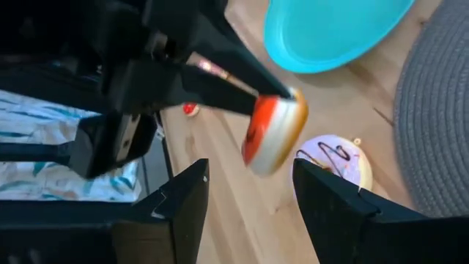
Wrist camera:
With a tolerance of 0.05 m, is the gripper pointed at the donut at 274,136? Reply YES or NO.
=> YES
